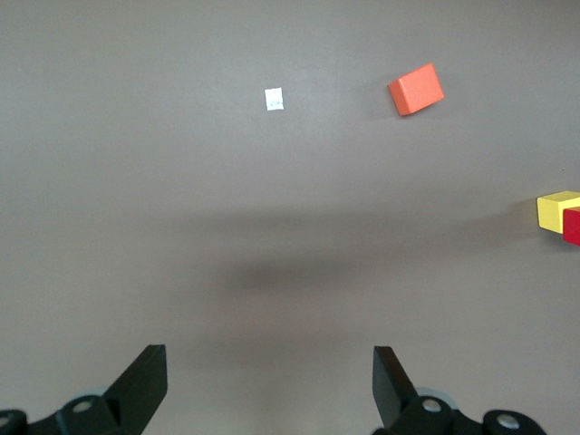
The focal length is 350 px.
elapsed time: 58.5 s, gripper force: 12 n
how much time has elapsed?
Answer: 58.5 s
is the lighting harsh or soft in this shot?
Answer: soft, with blurry shadows
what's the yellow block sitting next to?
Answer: it's right next to a red block.
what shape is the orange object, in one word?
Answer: cube
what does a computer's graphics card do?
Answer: it handles drawing the images that show up on the screen.
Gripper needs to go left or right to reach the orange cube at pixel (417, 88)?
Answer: Right.
